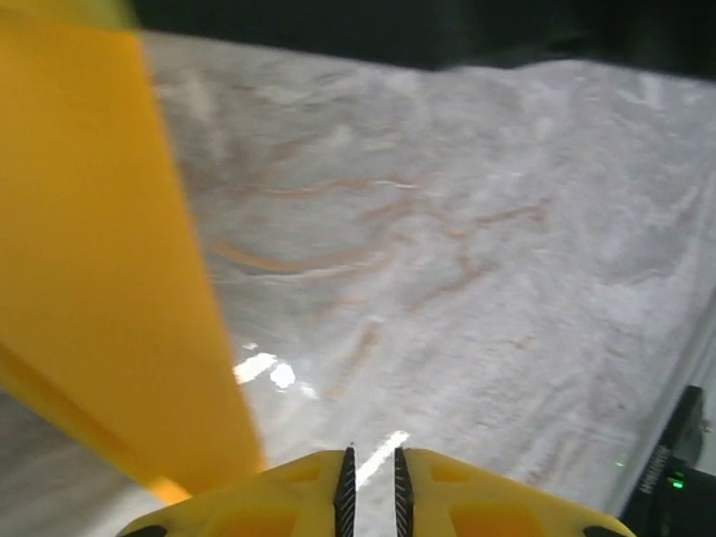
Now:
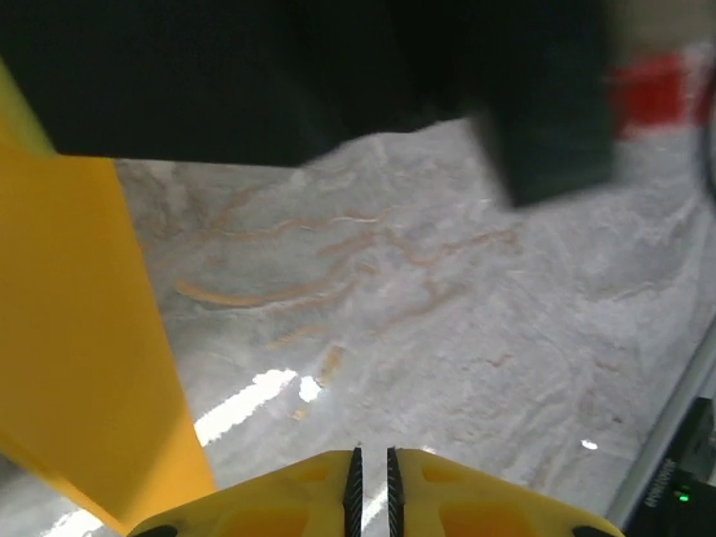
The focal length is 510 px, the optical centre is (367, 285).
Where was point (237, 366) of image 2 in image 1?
[274, 338]
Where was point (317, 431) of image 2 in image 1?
[351, 412]
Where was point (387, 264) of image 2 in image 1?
[424, 235]
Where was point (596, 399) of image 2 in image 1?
[604, 384]
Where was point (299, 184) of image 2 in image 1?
[344, 140]
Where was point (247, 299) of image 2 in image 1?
[287, 265]
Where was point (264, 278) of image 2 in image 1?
[305, 243]
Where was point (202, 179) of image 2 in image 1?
[245, 126]
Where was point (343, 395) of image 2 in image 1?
[377, 374]
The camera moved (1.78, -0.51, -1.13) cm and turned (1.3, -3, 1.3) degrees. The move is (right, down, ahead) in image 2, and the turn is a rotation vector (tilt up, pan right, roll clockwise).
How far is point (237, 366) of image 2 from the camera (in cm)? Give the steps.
Same point in image 1: (274, 338)
Lens distortion: small
With the camera's turn undone = (274, 338) rotated by (-1.3, 3, -1.3) degrees = (302, 351)
Parallax in x = 302 - 237 = 65 px
Pixels from centre = 302 - 367 = -65 px
Depth = (focal length * move right - pixels from centre * move ahead) / parallax = (510 * 1.78 - (-65) * (-1.13)) / 65 = (907.8 - 73.45) / 65 = 834.35 / 65 = 12.8 cm
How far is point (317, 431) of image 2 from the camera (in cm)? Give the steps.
Same point in image 1: (351, 412)
Lens distortion: small
With the camera's turn undone = (351, 412) rotated by (-1.3, 3, -1.3) degrees = (381, 424)
Parallax in x = 381 - 317 = 64 px
Pixels from centre = 381 - 367 = 14 px
Depth = (focal length * move right - pixels from centre * move ahead) / parallax = (510 * 1.78 - 14 * (-1.13)) / 64 = (907.8 - (-15.82)) / 64 = 923.62 / 64 = 14.4 cm
